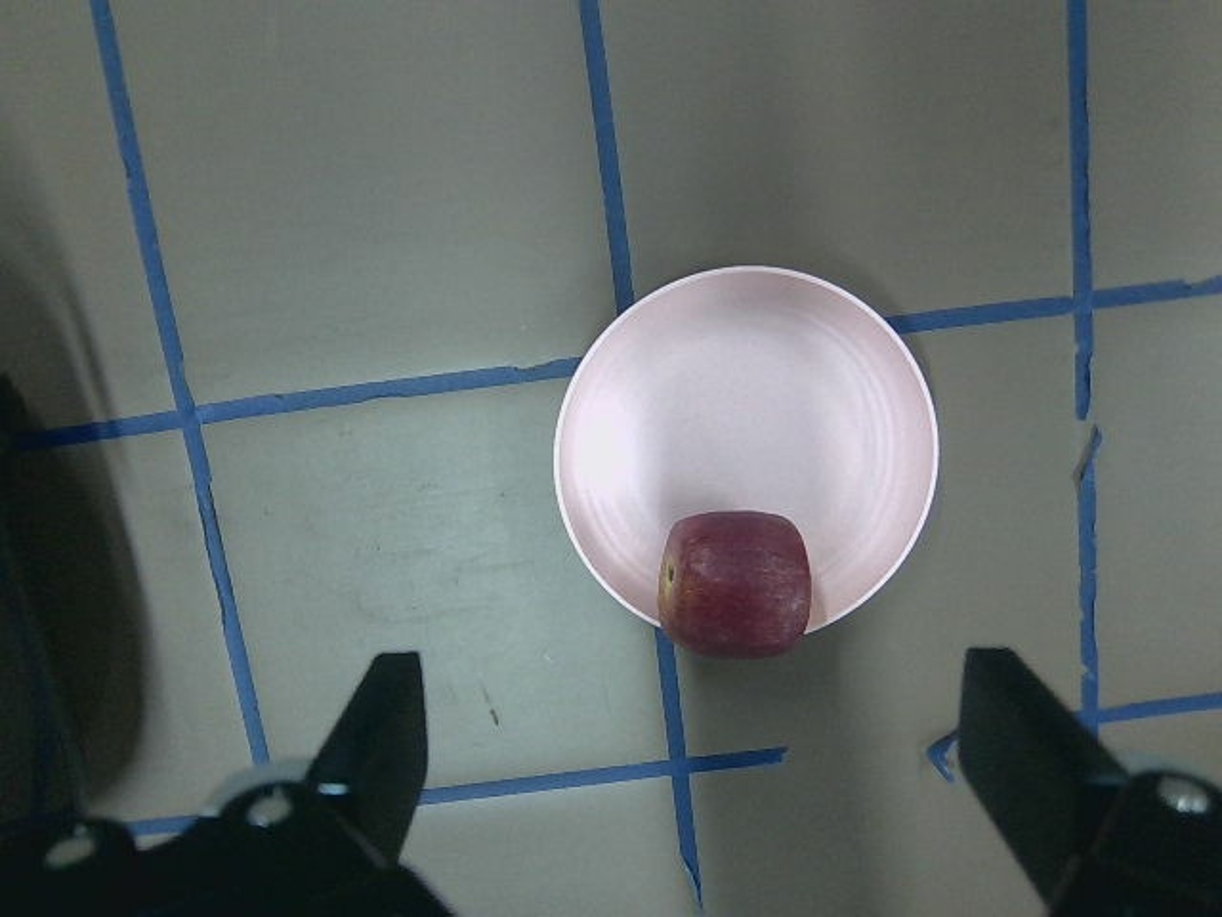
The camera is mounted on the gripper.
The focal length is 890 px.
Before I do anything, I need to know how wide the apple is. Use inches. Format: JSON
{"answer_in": 2.8}
